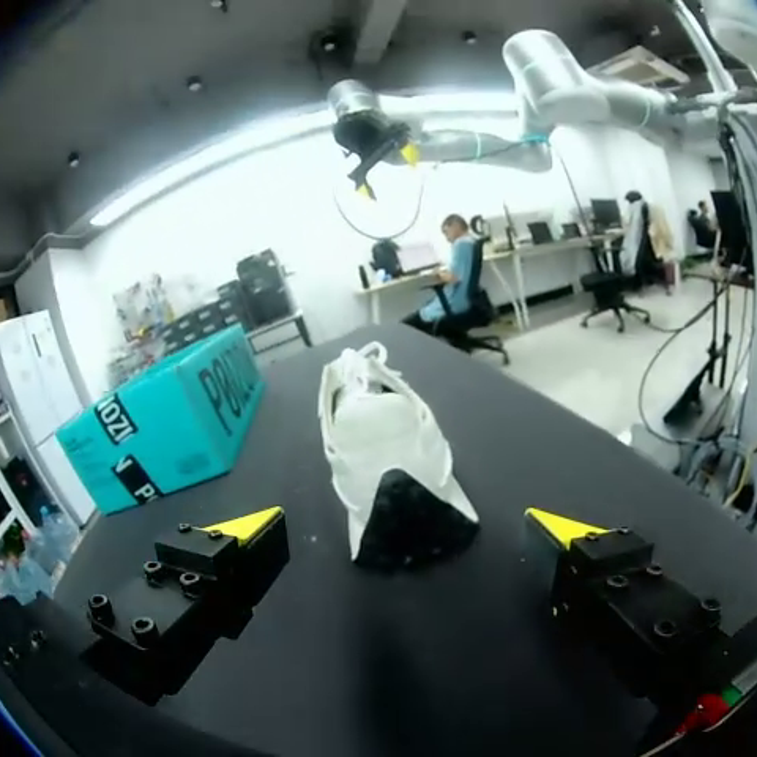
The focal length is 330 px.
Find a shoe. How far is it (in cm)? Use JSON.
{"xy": [384, 458], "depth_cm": 18.0}
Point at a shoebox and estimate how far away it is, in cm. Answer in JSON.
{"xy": [172, 428], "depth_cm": 34.4}
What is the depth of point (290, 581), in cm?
20.8
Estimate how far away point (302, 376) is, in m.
0.72
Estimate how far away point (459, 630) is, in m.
0.15
